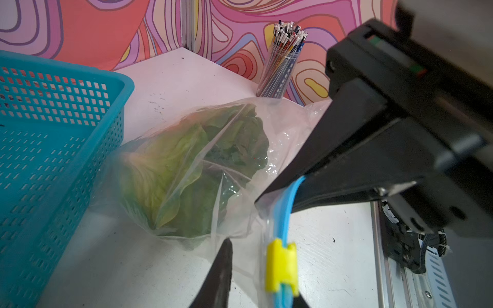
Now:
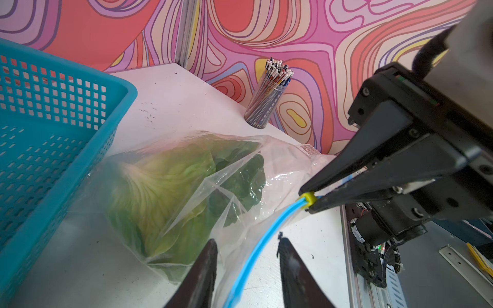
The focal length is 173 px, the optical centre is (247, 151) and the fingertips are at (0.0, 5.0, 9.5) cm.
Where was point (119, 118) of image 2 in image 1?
[116, 112]
